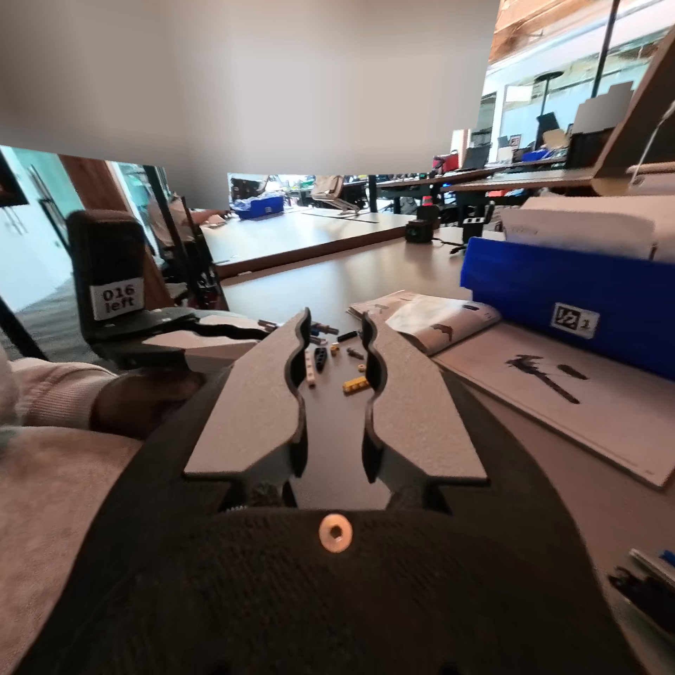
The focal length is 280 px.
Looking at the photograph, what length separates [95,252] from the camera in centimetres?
19.9

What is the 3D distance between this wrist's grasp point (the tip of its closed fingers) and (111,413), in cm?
21.0

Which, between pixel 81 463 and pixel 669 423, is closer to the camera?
pixel 81 463

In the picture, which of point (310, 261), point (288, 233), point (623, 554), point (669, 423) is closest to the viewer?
point (623, 554)

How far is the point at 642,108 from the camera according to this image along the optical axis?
1.204 feet

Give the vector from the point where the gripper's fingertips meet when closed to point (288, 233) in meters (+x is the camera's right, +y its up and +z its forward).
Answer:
(-0.191, 0.388, 0.940)

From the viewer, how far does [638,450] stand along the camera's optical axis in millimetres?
195

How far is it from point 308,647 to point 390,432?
0.138 ft

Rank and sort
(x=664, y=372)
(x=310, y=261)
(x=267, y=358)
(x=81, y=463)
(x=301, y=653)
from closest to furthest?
(x=301, y=653)
(x=267, y=358)
(x=81, y=463)
(x=664, y=372)
(x=310, y=261)

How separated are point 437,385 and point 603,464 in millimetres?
198

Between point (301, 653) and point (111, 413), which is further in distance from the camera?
point (111, 413)

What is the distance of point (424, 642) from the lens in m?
0.039

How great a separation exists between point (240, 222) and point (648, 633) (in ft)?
6.324

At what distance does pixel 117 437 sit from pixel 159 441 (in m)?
0.196

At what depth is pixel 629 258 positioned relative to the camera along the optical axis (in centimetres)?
23.9

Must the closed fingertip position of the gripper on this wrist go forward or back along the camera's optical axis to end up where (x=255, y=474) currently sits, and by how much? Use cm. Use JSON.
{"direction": "back", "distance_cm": 8.9}

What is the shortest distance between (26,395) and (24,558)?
0.178 m

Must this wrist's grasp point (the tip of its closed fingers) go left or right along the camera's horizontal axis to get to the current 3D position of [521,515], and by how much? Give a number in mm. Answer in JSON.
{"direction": "right", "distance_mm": 37}

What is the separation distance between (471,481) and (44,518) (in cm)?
19.3

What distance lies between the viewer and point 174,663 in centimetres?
3.7

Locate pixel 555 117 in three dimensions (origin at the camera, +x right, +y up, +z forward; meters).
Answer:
(2.665, 2.690, 3.465)

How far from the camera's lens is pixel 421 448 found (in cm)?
6.9

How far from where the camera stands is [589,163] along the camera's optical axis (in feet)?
7.130

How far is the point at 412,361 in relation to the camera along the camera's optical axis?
9.7 centimetres

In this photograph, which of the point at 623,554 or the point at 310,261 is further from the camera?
the point at 310,261

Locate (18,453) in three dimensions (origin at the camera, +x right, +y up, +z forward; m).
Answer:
(-0.189, -0.069, 0.167)

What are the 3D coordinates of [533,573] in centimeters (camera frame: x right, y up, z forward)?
(3.1, -3.8, 4.5)
